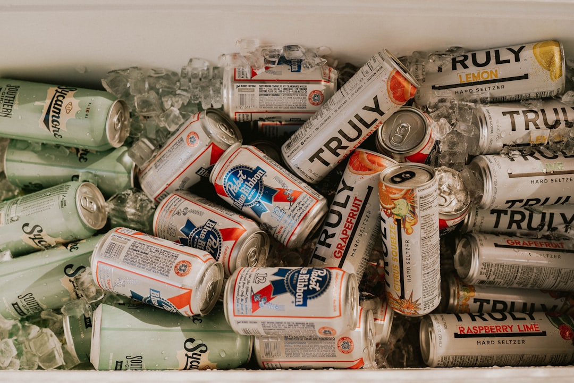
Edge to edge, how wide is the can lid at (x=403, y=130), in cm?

5.5 centimetres

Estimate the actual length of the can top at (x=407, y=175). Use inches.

2.0 inches

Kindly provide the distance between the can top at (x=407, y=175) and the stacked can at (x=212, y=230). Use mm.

201 millimetres

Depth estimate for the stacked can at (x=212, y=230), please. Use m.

0.659 metres

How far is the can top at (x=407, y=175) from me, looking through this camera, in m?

0.619 metres

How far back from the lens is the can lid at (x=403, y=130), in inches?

26.9 inches

